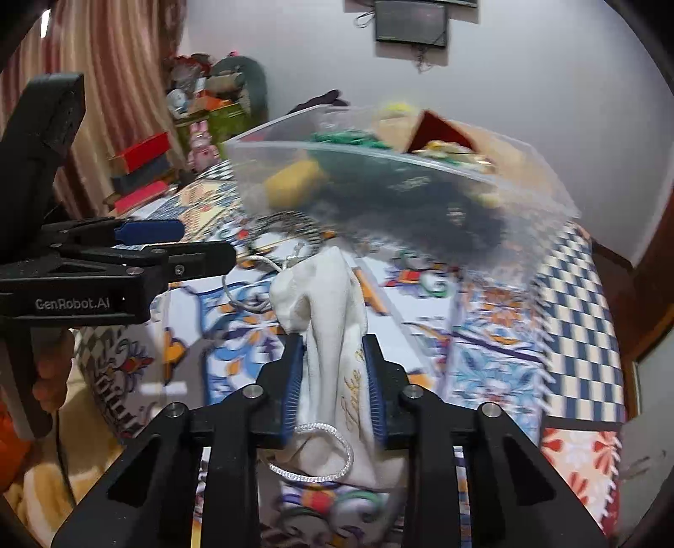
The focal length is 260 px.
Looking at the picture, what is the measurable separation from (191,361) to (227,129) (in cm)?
165.2

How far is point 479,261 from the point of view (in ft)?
0.50

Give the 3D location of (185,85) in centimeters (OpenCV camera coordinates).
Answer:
(-104.8, -142.4, 129.0)

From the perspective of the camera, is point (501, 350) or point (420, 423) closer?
point (420, 423)

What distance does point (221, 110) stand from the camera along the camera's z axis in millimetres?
1245

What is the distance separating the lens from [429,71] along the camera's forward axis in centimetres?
101.5

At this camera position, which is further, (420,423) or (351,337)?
(351,337)

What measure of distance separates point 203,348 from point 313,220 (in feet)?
0.41

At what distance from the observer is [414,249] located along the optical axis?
0.17 meters

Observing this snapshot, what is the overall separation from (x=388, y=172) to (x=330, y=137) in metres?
0.06

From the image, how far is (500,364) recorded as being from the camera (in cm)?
11.4

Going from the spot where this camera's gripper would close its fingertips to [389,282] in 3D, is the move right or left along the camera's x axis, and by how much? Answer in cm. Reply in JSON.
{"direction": "right", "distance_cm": 3.6}

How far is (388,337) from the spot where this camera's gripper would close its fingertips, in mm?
31

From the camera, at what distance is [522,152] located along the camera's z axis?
19.2 centimetres

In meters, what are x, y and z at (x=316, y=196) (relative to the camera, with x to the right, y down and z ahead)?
(-0.009, -0.060, 0.180)

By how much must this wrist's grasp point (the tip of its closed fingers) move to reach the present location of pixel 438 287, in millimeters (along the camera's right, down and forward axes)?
(67, -32, 24)

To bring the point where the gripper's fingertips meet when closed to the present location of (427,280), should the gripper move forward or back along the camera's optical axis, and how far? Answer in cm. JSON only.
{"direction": "forward", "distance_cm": 2.9}

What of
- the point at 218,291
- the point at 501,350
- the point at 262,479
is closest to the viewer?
the point at 262,479

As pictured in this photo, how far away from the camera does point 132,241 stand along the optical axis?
0.484 feet

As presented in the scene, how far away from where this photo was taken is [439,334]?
130mm

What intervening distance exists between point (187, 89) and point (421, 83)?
1588mm

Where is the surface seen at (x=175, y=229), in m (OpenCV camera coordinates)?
(-0.120, -0.039, 0.175)

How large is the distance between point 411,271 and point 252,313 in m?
0.10

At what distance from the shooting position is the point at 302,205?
0.636ft

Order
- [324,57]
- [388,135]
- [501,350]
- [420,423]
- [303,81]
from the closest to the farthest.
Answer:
[420,423] < [501,350] < [388,135] < [324,57] < [303,81]

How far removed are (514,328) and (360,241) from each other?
0.12m

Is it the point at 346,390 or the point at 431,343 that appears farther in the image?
the point at 431,343
